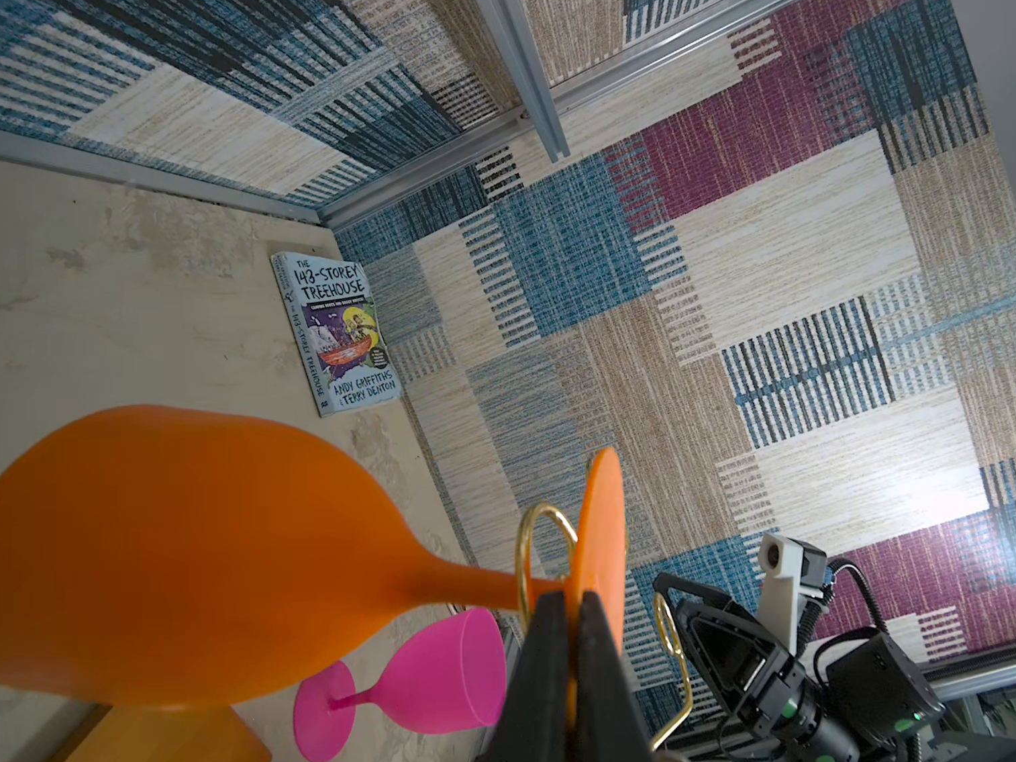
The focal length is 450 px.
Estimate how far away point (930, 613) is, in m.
0.73
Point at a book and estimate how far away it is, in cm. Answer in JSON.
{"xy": [327, 295], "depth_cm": 59.7}
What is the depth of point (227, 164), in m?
0.52
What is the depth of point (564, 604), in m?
0.09
